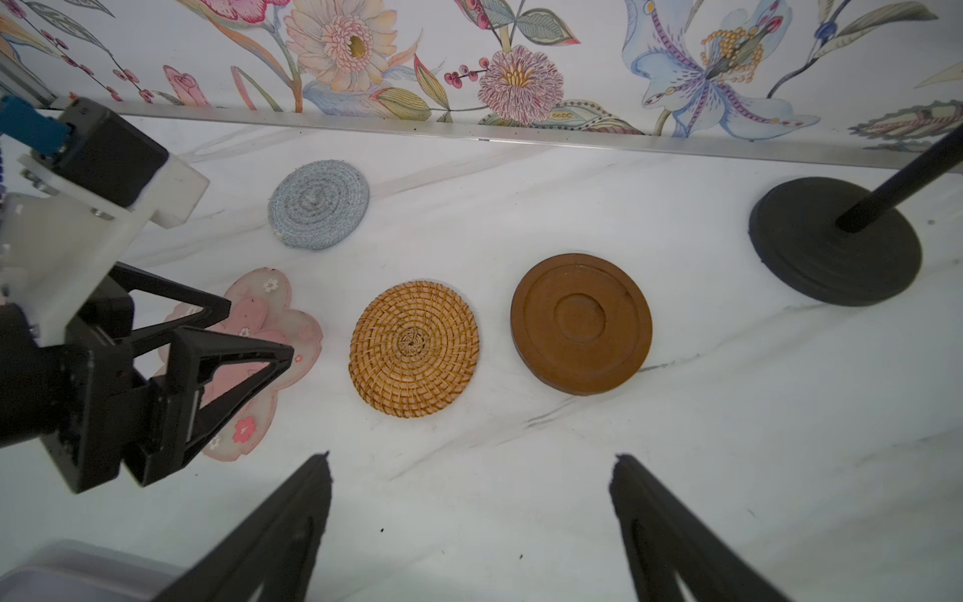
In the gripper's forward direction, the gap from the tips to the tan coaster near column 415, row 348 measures 0.164 meters.
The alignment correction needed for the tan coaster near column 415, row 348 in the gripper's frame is 0.047 meters left and 0.076 meters down.
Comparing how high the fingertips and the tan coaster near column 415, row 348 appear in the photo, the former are lower.
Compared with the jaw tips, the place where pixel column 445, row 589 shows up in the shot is lower.
